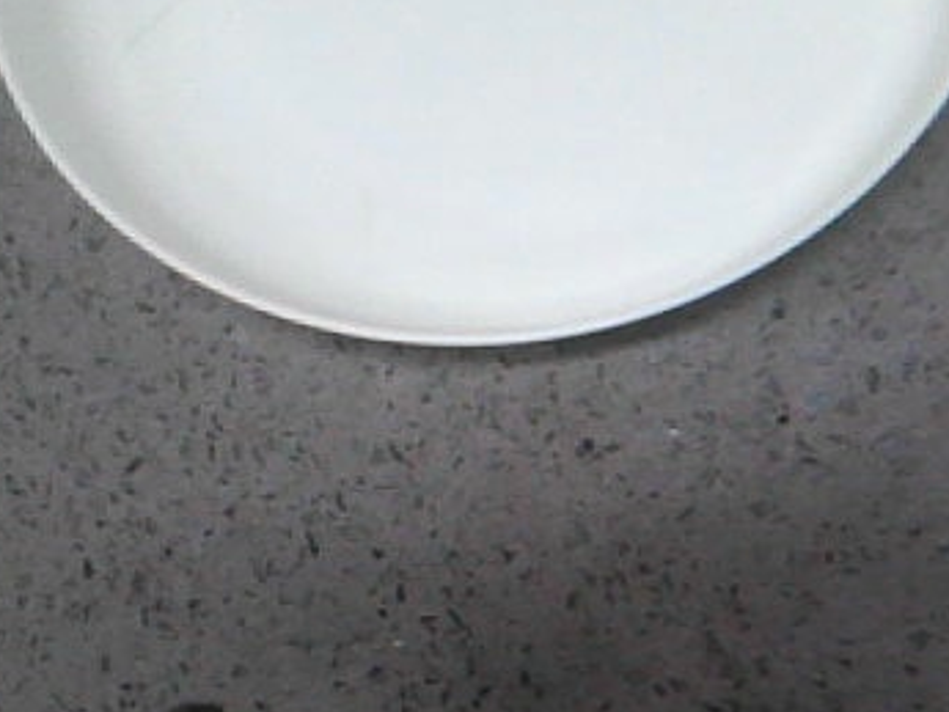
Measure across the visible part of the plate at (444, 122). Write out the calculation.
Actual size ≈ 15.3 cm
Opposite edges: (28, 123), (928, 123)
Size in pixels = 928 - 28 = 900 px
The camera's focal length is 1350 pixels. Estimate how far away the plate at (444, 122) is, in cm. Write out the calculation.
Depth = focal length · actual size / size in pixels = 1350 · 15.3 / 900 = 22.9 cm
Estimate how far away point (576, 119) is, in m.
0.246
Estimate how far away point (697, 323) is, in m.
0.234
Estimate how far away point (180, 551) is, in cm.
22.9
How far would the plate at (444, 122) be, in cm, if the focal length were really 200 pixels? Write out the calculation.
Depth = focal length · actual size / size in pixels = 200 · 15.3 / 900 = 3.4 cm
